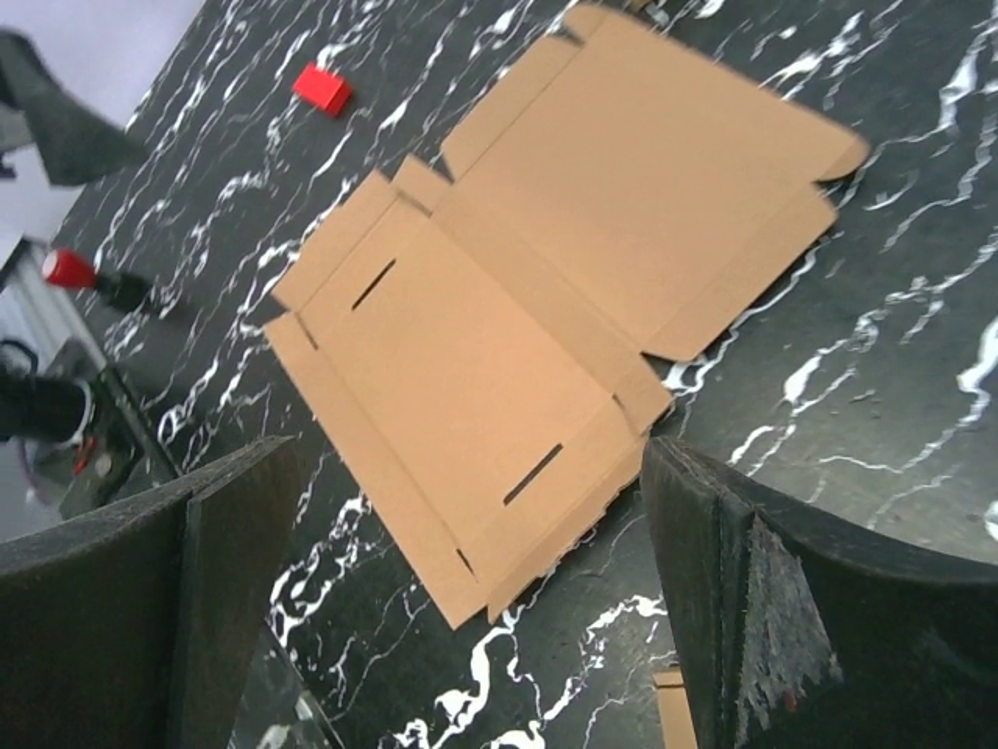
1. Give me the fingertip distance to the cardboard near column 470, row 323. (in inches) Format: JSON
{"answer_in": 10.5}
